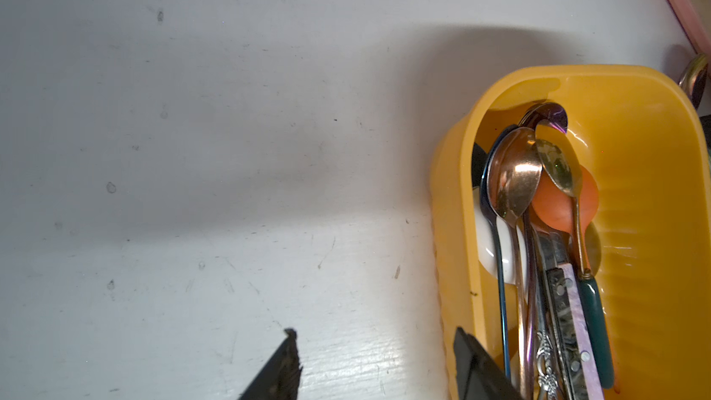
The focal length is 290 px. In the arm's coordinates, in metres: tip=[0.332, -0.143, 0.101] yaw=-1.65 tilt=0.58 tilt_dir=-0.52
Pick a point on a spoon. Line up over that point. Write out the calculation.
Spoon: at (561, 164)
Where the gripper would land: (339, 279)
Gap right in the image ≈ 0.130 m
Gap up in the image ≈ 0.067 m
Image right, in the arm's axes = (cos(yaw), sin(yaw)) = (cos(-1.65), sin(-1.65)) = (-0.079, -0.997)
Image up, in the arm's axes = (-sin(yaw), cos(yaw)) = (0.997, -0.079)
Move = gap right · image right + gap up · image up = 0.130 · (-0.079, -0.997) + 0.067 · (0.997, -0.079) = (0.057, -0.135) m
New position = tip + move = (0.332, -0.143) + (0.057, -0.135) = (0.389, -0.278) m
Length of the move = √(0.057² + (-0.135)²) = 0.147 m
Already lined up (within 0.02 m)? 0.147 ≥ 0.02, so no
